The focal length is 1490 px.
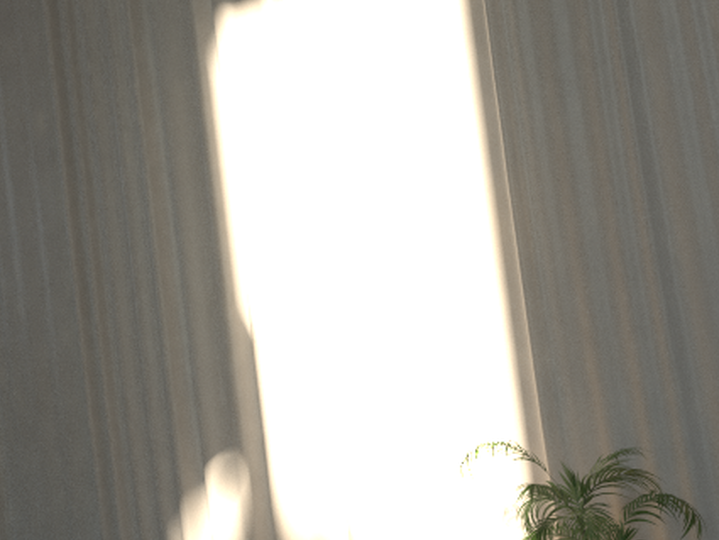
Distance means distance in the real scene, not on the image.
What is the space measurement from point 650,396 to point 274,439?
2.50 meters

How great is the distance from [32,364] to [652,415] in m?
4.77

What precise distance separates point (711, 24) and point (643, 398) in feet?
6.32

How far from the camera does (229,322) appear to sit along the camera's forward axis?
31.5 feet

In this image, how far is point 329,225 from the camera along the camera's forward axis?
30.2ft

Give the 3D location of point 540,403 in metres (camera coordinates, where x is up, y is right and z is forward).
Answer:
(-0.73, 0.97, 8.24)

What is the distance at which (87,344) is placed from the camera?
34.0ft

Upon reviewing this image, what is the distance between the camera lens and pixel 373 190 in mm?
9004

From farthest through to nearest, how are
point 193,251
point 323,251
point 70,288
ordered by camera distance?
point 70,288 → point 193,251 → point 323,251

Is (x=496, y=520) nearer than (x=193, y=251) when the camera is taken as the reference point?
Yes

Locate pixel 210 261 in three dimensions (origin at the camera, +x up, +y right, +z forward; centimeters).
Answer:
(5, -98, 977)

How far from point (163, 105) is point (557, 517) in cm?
387

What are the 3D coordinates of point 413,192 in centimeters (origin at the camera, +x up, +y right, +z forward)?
(45, 31, 886)

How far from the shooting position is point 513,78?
8543 millimetres

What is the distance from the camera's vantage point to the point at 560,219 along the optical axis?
833 centimetres

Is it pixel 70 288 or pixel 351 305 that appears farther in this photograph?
pixel 70 288

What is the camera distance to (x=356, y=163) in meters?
9.13

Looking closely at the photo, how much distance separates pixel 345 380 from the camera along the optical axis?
9084 mm

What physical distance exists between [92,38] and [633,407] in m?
4.72

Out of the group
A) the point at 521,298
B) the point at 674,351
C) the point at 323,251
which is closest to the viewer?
the point at 674,351

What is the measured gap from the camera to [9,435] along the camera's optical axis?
10.9 m

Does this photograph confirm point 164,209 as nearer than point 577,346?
No

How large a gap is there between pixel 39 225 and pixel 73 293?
0.66 meters
